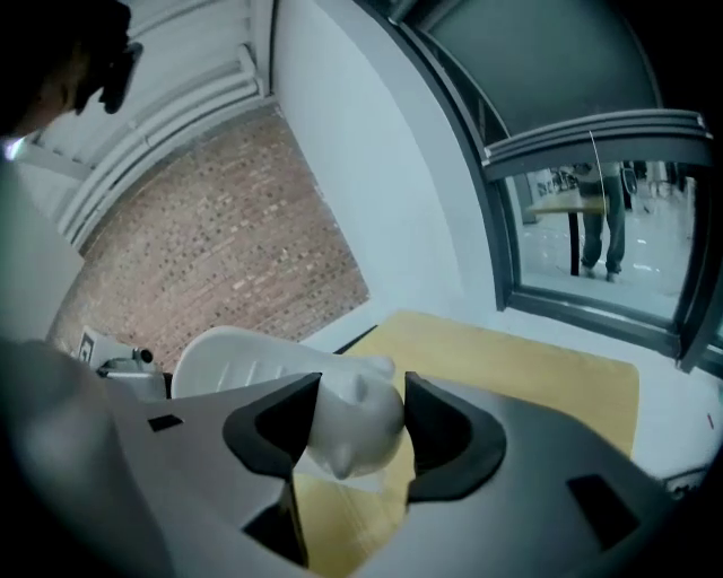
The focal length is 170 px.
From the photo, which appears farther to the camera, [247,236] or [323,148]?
[247,236]

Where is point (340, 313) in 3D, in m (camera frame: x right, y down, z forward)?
(-0.215, 0.241, 1.670)

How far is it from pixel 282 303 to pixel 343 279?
604 mm

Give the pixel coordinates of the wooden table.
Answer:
[531, 374]

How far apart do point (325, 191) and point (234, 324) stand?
4.632ft

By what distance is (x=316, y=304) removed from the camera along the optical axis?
5.155 feet

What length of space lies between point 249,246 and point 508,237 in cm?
175.9

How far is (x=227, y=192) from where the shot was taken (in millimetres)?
1097

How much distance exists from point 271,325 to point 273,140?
1692 mm

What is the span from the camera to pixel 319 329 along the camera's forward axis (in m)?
1.612

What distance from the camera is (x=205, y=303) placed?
116.7 cm

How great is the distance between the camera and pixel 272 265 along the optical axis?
136.6cm

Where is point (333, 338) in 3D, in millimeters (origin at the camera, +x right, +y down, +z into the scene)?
(-279, 482, 1626)

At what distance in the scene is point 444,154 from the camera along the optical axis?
48.3 cm

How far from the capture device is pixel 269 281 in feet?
4.515

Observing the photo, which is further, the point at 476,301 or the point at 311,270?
the point at 311,270

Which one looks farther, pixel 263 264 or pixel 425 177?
pixel 263 264

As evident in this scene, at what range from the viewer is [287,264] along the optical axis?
141.3 cm
